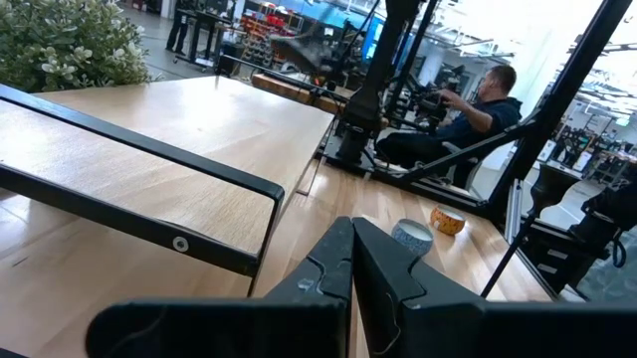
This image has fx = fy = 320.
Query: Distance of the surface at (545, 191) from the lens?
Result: about 49.2 centimeters
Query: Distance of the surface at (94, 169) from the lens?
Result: about 18.6 centimeters
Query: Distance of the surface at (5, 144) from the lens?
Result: about 18.1 centimeters
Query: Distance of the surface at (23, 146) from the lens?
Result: about 18.5 centimeters
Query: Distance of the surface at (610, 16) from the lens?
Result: about 62.0 centimeters
